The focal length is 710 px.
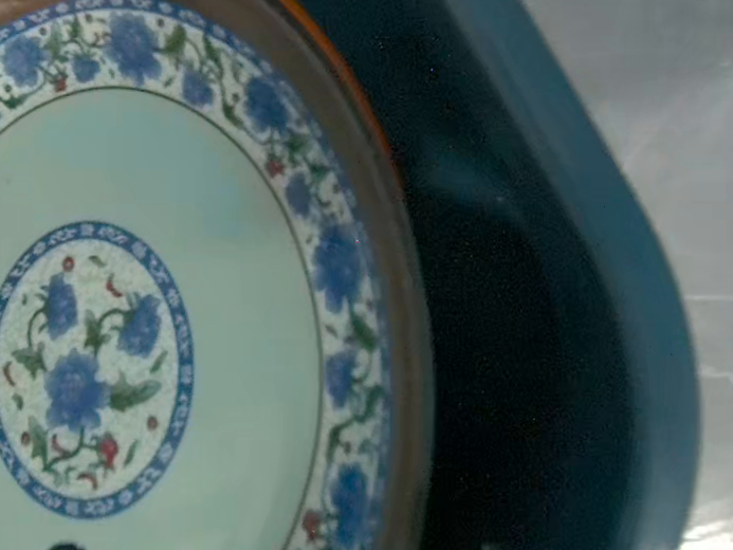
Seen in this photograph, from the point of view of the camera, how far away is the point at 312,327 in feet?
0.412

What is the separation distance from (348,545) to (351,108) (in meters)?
0.066

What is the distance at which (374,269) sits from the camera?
115mm

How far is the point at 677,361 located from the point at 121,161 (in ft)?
0.334

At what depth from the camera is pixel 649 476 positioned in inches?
3.74

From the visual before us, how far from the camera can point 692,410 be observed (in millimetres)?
94

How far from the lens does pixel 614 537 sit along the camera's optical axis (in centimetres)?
9.8

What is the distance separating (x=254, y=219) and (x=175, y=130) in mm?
23

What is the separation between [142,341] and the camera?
140 millimetres

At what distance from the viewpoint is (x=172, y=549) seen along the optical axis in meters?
0.135

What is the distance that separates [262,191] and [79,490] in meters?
0.069

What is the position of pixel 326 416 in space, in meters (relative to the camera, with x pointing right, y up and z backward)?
(-0.008, -0.021, -0.124)

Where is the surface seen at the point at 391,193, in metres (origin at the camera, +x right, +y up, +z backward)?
(0.003, 0.013, -0.112)

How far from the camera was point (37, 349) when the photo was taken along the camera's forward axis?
146 millimetres

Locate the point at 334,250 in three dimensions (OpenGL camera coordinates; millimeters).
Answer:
(-6, 5, -122)

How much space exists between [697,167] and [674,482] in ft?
0.279

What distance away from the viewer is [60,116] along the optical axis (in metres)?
0.138

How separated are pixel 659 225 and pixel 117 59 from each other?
0.119 metres
